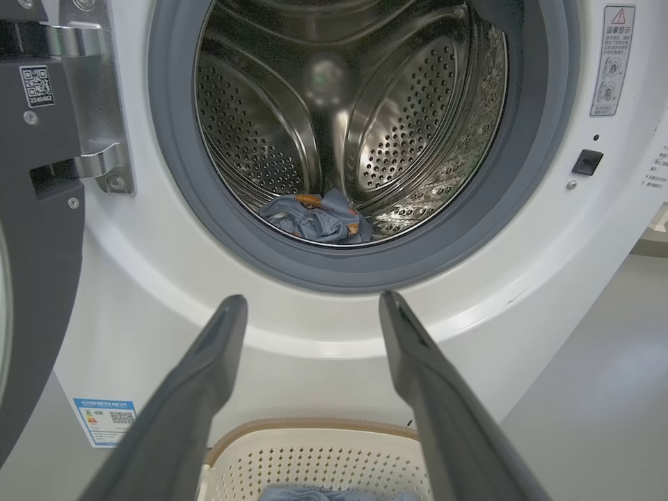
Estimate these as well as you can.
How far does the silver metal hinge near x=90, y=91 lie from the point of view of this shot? Approximately 0.213 metres
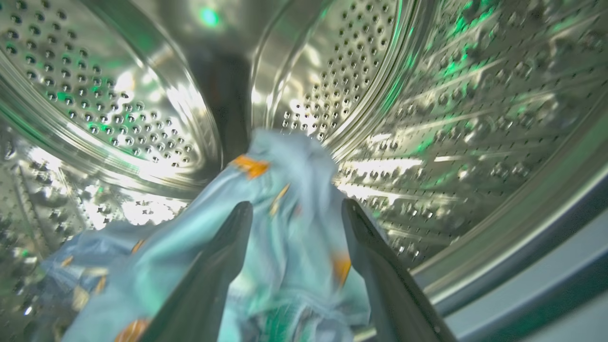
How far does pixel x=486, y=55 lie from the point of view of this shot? Approximately 0.217 metres
